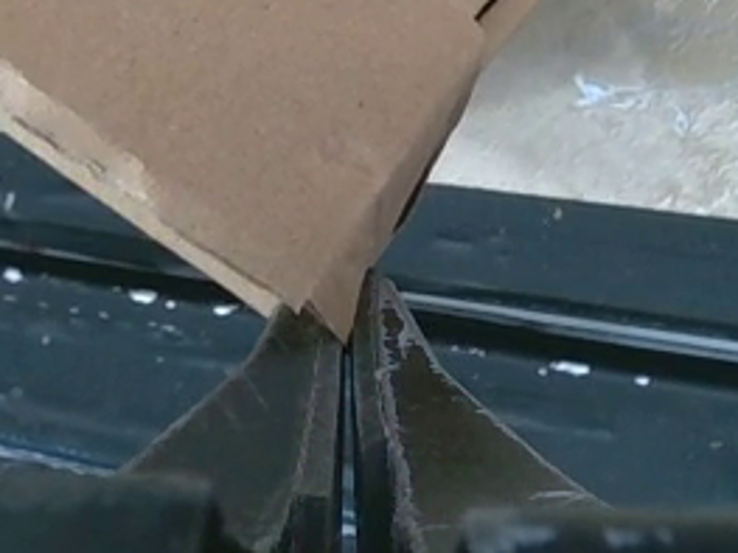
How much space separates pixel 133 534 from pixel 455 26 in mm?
129

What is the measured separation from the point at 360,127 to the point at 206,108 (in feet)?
0.073

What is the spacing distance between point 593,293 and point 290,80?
0.127 m

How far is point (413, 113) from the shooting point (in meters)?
0.152

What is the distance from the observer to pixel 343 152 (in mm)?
154

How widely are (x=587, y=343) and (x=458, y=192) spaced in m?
0.047

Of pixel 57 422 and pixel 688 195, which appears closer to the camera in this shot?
pixel 688 195

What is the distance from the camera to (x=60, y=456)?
1.086 ft

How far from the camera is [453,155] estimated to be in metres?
0.250

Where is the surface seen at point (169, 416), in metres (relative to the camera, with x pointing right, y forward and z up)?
(-0.055, 0.311, -0.038)

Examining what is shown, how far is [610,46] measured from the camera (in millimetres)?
225

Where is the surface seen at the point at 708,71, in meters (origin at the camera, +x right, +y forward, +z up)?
(0.069, 0.221, 0.042)

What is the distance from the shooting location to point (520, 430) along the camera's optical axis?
10.84 inches

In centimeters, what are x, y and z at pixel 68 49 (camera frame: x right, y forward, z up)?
(-4.4, 15.8, 3.3)

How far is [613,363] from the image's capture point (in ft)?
0.856

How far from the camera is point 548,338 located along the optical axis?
26.6cm

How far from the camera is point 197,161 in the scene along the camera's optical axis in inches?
6.13

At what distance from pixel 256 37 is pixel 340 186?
24mm

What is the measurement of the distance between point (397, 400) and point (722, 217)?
159 mm
